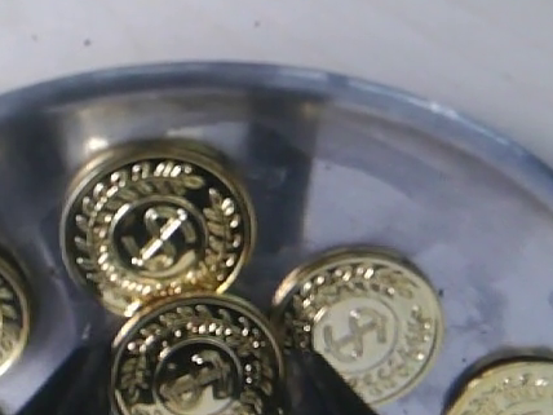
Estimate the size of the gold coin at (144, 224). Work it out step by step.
Physical size ≈ 3.5 cm
Endpoints: (62, 247), (248, 197)
Size in pixels = √((248 − 62)² + (247 − 197)²) = 193 px
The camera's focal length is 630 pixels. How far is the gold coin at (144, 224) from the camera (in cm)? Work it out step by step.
Depth = focal length × physical size ÷ size in pixels = 630 × 3.5 ÷ 193 = 11.4 cm
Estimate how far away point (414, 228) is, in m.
0.120
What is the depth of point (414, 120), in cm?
10.9
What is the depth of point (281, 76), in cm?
10.6
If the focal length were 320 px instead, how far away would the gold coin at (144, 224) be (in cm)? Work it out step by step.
Depth = focal length × physical size ÷ size in pixels = 320 × 3.5 ÷ 193 = 5.8 cm
